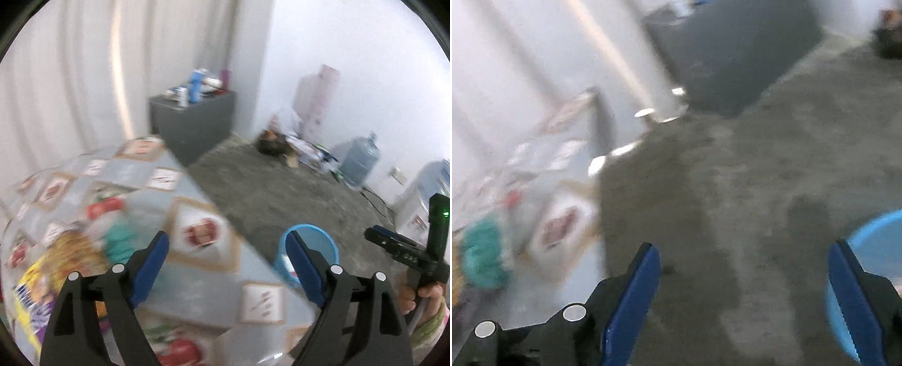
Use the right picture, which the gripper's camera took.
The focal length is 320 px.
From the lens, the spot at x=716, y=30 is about 876 millimeters away.
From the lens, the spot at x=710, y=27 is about 863 millimeters away.
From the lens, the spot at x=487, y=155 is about 1261 millimeters away.
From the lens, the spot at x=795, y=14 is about 963 millimeters away.
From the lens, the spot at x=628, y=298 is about 88 millimeters away.
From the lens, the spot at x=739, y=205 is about 818 millimeters away.
